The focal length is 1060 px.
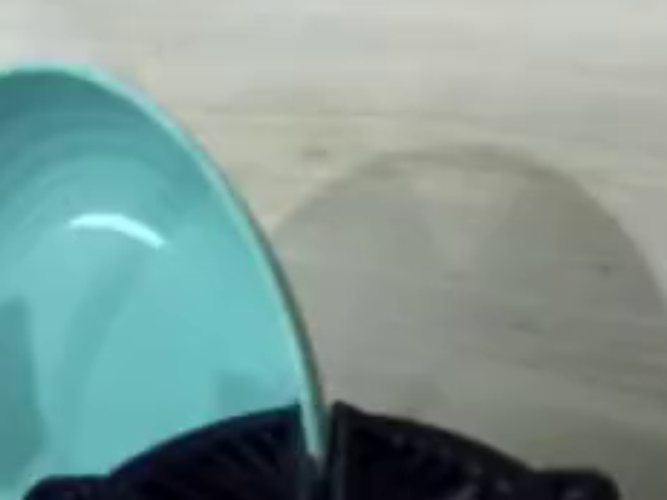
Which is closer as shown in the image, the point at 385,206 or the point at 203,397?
the point at 203,397

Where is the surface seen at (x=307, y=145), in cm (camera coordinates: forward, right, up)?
(39.5, -1.0, 3.8)

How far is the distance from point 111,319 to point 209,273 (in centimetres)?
2.8

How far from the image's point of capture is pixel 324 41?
39.8cm

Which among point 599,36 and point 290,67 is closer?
point 599,36

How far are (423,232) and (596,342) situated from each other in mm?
73

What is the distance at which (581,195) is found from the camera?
32.9 cm

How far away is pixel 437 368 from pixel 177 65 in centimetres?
17.9

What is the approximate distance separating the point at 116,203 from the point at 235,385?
0.05 metres

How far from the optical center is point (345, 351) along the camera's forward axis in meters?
0.37

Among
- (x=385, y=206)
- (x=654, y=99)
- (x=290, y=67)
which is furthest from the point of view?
(x=290, y=67)

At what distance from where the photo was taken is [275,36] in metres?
0.41

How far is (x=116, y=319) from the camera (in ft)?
0.76

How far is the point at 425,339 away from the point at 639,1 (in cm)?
12.4

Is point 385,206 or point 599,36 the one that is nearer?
point 599,36

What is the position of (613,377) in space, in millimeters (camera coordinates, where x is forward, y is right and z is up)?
(312, 83, -38)

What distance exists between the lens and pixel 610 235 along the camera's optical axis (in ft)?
1.05

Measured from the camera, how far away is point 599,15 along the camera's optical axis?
0.34 meters

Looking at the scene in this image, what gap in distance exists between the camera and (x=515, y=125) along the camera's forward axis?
34.5cm

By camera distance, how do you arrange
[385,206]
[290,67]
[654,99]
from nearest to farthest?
[654,99]
[385,206]
[290,67]

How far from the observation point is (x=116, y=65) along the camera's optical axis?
465 millimetres

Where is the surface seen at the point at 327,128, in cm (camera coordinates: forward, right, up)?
(39.0, -0.2, 4.4)

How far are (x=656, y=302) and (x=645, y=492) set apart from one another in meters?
0.06
